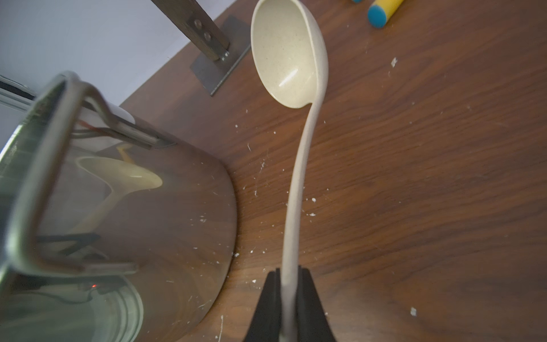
(1) What distance is the long cream-white plastic ladle at (289, 50) from the robot's fingertips (cm)?
Solution: 16.3 cm.
